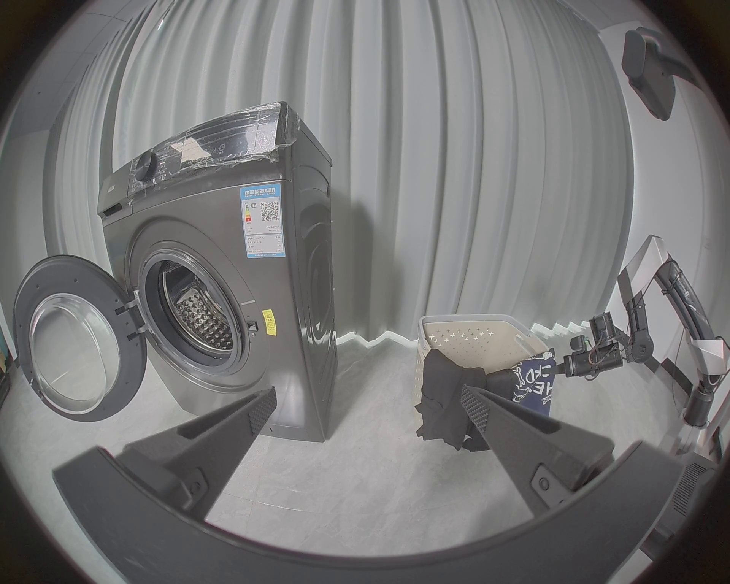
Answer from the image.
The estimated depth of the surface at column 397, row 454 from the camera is 20.1 in.
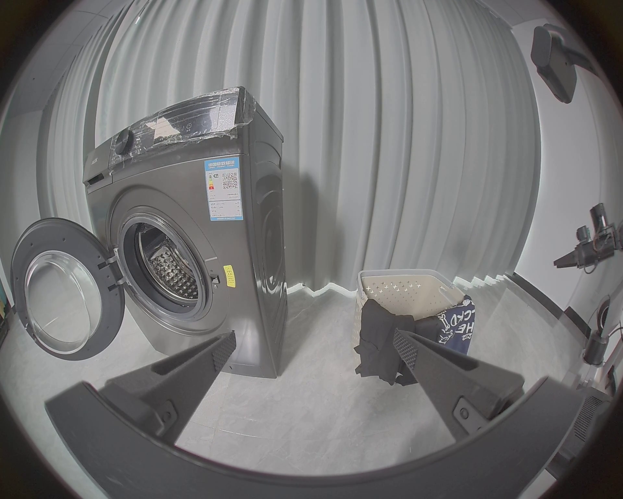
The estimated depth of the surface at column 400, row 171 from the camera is 29.3 in.
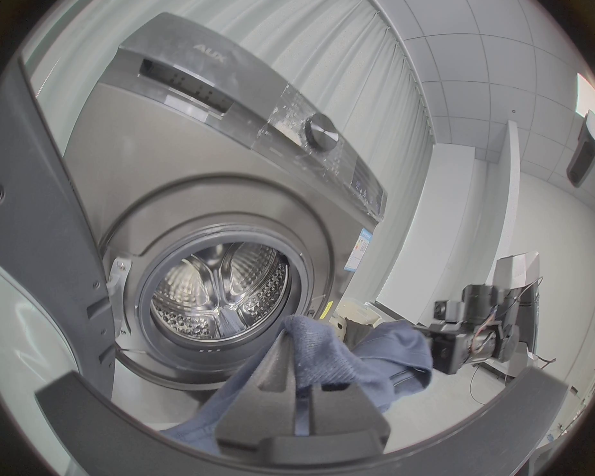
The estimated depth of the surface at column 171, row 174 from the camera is 6.0 in.
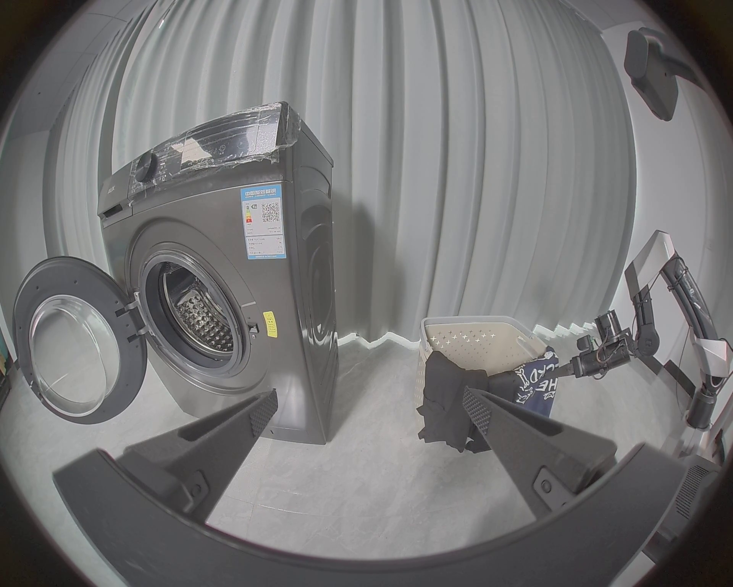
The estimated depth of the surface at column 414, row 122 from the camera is 26.1 in.
